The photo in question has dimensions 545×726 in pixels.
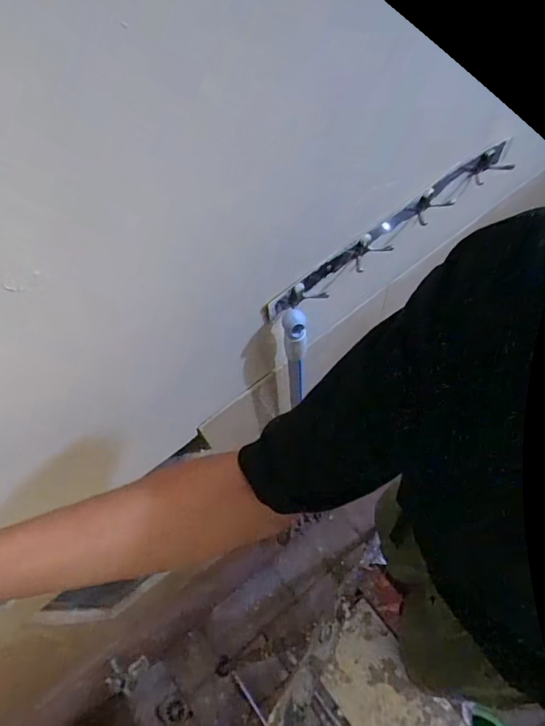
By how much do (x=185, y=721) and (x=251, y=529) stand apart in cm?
185.4

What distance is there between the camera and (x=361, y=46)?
1.016 ft

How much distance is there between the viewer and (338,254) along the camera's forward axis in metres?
0.54

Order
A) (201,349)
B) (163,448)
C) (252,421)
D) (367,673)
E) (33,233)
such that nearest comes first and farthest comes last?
(33,233) < (201,349) < (163,448) < (252,421) < (367,673)

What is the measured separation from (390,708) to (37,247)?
0.91m

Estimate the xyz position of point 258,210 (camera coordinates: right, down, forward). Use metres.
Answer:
(-0.012, -0.131, 0.416)

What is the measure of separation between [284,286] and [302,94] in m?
0.23

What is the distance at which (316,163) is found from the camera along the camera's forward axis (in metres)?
0.39

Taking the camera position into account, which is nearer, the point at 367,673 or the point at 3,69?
the point at 3,69

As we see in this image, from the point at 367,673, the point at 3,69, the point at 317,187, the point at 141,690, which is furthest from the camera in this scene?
the point at 141,690

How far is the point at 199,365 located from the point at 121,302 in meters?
0.12

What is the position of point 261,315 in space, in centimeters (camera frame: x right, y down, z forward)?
(-1.2, -5.2, 52.7)

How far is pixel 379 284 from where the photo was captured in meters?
0.68

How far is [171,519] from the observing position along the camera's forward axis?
363 mm

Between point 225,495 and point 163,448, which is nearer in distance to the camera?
point 225,495

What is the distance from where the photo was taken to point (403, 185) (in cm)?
53.8

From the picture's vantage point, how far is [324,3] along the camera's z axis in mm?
226

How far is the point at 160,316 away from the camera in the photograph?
47.7 cm

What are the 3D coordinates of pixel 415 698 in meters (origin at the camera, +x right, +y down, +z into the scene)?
(0.246, 0.578, 0.835)

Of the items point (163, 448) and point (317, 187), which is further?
point (163, 448)

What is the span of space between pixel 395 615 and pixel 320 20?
1.21 meters

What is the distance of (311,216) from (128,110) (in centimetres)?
21.1

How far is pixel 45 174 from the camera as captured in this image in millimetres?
330
